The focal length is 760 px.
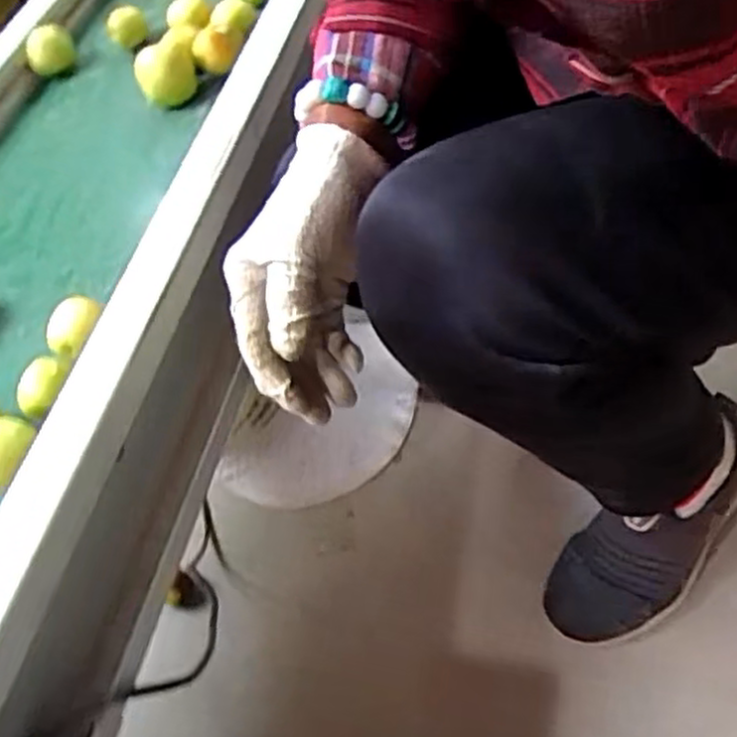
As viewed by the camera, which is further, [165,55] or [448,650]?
[448,650]

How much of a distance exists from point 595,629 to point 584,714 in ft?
0.25

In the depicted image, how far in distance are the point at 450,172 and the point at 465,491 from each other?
19.18 inches

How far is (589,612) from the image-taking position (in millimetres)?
610

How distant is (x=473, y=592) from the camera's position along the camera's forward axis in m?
0.70

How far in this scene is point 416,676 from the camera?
663mm

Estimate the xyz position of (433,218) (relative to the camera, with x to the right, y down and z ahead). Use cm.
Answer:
(2.7, -6.3, 31.6)

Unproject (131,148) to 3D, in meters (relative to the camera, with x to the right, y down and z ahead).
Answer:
(-0.188, -0.175, 0.604)

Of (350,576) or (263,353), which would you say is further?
(350,576)

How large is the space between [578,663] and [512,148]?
486 mm

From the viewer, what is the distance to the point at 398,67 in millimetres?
413

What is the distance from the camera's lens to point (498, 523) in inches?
28.76

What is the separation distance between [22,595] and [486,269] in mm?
250

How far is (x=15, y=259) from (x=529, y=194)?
0.41 meters

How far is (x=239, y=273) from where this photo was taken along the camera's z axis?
401 mm

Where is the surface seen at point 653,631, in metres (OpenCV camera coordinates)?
(0.227, 0.210, 0.608)

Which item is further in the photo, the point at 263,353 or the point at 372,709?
the point at 372,709

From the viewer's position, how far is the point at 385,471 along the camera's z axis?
78.9 centimetres

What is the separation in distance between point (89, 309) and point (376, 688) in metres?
0.41

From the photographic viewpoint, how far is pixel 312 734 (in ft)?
2.07

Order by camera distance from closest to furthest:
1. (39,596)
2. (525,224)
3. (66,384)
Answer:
1. (525,224)
2. (39,596)
3. (66,384)

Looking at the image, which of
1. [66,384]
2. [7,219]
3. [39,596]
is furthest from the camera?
[7,219]

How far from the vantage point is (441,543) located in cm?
73.6
